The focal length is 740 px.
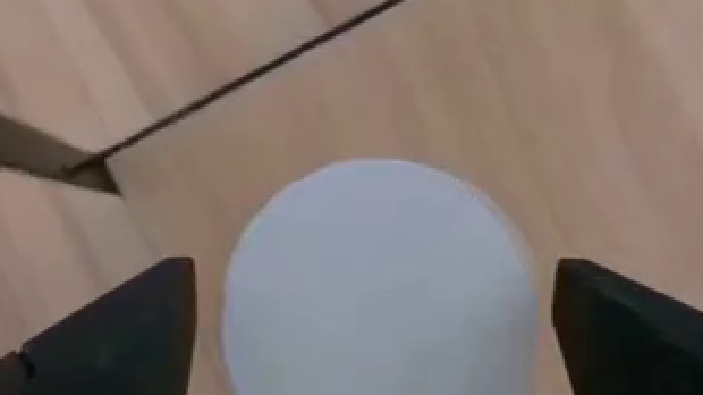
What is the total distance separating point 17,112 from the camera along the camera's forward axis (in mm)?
214

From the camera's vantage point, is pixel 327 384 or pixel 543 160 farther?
pixel 543 160

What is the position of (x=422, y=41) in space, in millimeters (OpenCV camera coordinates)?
(17, -38, 178)

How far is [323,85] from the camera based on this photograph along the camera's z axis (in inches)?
6.93

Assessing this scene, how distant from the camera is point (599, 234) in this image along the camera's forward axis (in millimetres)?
177

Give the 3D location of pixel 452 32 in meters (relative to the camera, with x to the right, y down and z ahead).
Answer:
(0.024, -0.040, 0.179)

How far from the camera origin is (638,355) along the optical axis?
0.280 feet

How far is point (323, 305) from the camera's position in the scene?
4.08 inches

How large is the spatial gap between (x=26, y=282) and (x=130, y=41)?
7.8 centimetres

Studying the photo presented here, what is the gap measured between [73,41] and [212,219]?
0.086 m

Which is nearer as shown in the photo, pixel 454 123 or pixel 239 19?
pixel 454 123

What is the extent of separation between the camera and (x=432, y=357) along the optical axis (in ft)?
0.341

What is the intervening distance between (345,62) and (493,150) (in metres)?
0.041

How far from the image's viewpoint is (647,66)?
18.1cm

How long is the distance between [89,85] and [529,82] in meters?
0.128

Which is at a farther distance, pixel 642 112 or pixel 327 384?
pixel 642 112

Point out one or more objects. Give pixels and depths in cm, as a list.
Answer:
- shelf (683, 87): 18.1 cm

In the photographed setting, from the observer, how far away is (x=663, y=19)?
0.182 m
